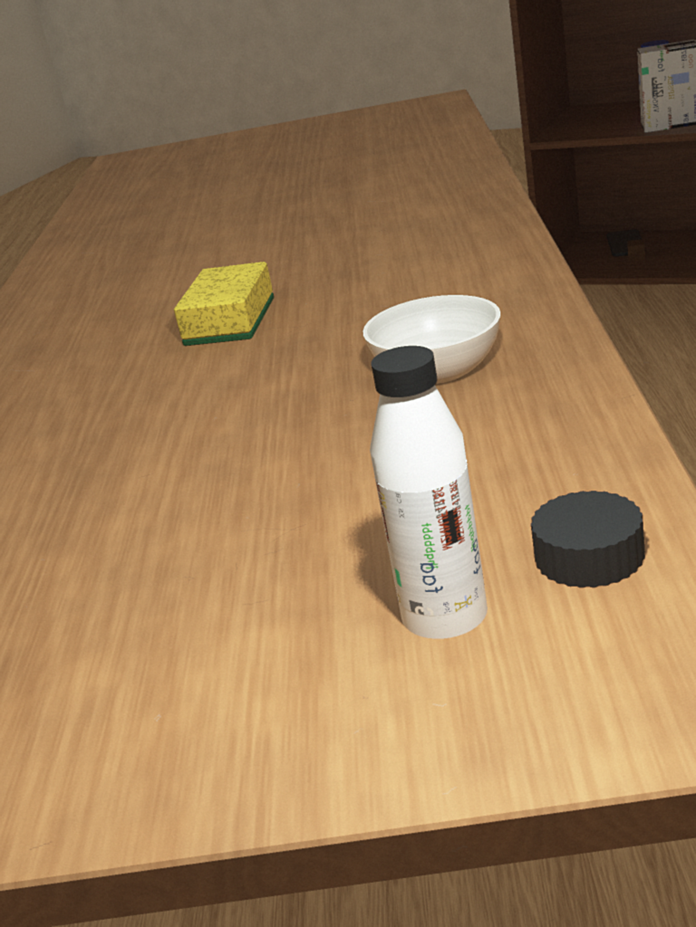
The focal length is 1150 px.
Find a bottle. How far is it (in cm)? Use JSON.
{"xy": [425, 498], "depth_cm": 55.3}
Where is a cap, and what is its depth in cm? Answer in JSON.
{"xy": [588, 539], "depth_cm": 60.6}
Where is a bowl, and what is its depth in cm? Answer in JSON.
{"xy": [439, 329], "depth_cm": 91.0}
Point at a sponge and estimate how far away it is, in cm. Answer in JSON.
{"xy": [225, 304], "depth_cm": 99.7}
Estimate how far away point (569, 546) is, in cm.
60.3
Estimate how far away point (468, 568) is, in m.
0.580
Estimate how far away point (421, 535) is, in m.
0.564
